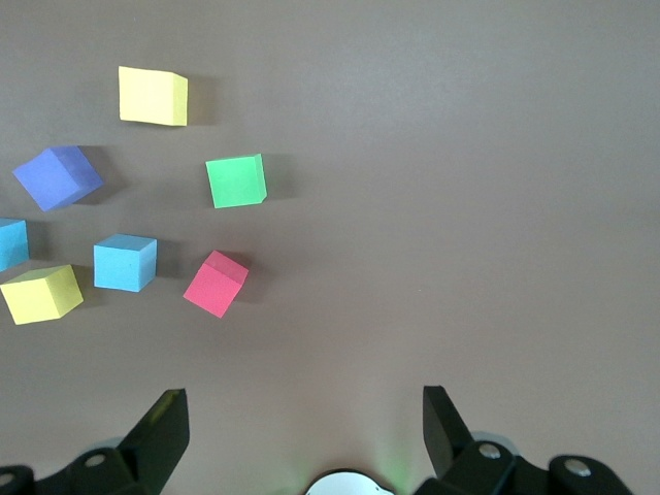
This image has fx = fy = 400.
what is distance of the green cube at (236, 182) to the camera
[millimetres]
504 mm, roughly.
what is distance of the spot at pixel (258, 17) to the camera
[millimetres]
502 mm, roughly.
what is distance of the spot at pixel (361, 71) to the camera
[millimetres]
524 mm, roughly.
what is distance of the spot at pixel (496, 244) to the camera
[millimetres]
600 mm, roughly.
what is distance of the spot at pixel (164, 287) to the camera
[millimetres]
604 mm, roughly.
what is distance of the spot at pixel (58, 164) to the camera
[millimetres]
490 mm, roughly.
